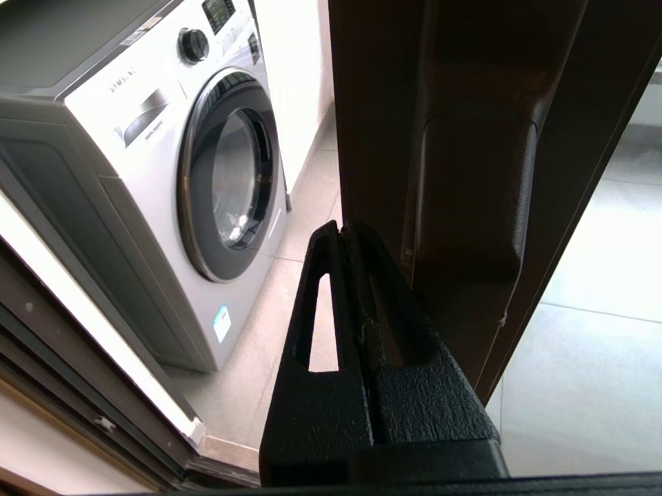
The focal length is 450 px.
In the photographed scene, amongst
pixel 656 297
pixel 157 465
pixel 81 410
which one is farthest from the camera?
pixel 656 297

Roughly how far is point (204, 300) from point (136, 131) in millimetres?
431

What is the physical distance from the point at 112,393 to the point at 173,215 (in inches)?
13.51

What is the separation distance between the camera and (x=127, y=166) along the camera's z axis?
717mm

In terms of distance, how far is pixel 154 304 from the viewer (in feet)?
3.314

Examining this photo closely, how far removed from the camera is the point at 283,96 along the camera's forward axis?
4.703 feet

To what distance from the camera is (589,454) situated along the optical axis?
1043mm

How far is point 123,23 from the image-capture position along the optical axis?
763 mm

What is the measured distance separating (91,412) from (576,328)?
1.222m

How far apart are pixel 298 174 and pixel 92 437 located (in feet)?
3.806

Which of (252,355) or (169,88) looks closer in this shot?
(169,88)

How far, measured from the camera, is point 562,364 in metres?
1.196

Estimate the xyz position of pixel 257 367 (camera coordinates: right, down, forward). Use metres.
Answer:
(-0.216, 0.344, 1.261)

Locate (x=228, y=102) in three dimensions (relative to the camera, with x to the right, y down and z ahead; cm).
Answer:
(-22.6, -31.8, 95.2)

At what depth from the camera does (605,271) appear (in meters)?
1.382

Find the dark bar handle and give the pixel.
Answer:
(472,193)

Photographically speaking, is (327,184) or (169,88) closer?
(169,88)

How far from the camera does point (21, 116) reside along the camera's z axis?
0.659 metres
